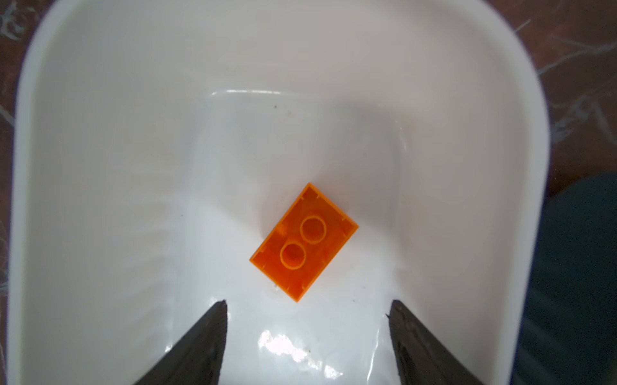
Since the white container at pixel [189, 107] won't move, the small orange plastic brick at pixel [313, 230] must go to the left in the image to meet it.
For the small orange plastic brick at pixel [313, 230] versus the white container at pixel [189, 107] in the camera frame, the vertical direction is down.
